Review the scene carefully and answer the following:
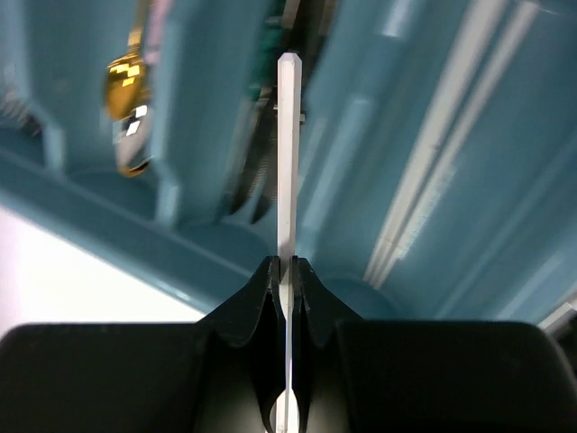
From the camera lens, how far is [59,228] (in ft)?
0.961

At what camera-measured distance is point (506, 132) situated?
0.721 feet

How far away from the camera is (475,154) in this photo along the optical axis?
23.5cm

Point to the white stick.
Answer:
(287, 153)

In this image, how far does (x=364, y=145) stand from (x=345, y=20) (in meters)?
0.091

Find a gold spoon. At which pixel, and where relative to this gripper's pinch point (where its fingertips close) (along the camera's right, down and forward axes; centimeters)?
(129,91), offset (-13.1, -12.4, 14.7)

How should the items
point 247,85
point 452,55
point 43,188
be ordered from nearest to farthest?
point 452,55 < point 247,85 < point 43,188

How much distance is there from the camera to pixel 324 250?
0.275 metres

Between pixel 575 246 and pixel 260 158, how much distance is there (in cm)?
21.5

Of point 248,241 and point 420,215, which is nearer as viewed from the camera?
point 420,215

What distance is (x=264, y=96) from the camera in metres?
0.269

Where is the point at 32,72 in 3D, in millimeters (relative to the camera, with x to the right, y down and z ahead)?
(-188, -106, 261)

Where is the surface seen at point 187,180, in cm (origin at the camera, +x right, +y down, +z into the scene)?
(-7.9, -2.7, 28.7)

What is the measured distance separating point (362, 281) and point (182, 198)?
17.2 cm

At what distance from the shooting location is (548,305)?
0.604ft

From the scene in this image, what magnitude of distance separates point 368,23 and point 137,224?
0.786 feet

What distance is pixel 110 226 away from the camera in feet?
0.985

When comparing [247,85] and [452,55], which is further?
[247,85]

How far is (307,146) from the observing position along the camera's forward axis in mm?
279
